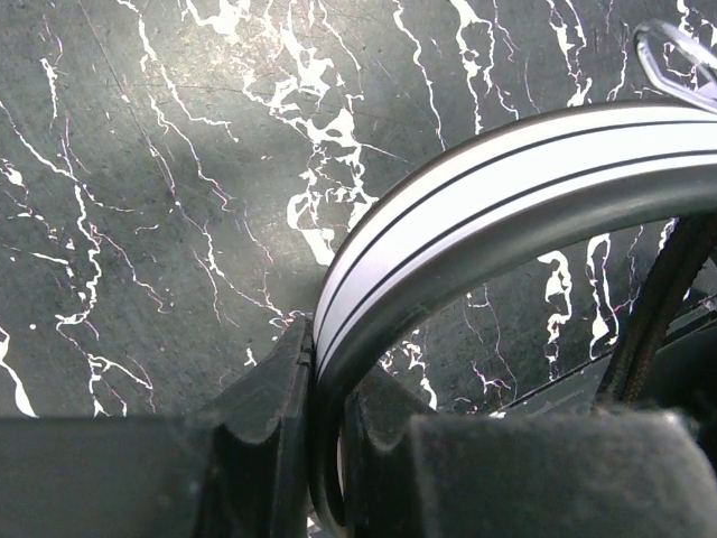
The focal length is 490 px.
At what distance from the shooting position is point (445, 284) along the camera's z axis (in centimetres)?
8.1

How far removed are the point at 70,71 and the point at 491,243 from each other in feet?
0.80

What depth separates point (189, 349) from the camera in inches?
11.42

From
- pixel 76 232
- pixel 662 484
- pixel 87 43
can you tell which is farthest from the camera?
pixel 76 232

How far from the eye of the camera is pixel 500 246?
0.08m

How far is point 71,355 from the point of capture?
0.27m

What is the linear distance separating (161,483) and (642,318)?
149 millimetres

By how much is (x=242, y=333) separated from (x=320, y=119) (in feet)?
0.45

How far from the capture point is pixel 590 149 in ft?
0.27

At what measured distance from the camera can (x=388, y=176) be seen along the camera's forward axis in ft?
0.98

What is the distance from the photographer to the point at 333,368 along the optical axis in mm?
91

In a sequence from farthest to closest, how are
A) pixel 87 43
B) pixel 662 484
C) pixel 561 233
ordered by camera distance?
pixel 87 43 → pixel 561 233 → pixel 662 484

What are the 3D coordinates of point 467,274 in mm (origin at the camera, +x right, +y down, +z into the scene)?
(18, 1, 80)

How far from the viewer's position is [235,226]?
0.28 m

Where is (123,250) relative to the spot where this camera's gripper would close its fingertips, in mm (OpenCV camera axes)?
(-120, -29, 114)

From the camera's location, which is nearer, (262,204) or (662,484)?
(662,484)

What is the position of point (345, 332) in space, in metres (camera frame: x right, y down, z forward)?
(-0.003, 0.012, 0.091)

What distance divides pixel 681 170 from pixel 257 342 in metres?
0.26

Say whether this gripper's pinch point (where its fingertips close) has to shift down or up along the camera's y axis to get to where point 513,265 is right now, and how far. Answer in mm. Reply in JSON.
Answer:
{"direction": "up", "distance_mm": 20}

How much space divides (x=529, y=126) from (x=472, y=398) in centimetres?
30.5

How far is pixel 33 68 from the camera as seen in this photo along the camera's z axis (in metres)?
0.23

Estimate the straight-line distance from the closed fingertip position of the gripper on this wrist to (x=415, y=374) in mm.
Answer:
211

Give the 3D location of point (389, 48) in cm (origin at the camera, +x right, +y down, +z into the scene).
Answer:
(1.7, -12.6, 27.8)

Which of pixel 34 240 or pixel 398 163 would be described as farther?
pixel 398 163

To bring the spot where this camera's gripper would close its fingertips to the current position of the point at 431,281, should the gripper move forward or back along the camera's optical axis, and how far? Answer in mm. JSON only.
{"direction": "back", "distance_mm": 67}

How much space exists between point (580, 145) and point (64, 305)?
0.27 meters
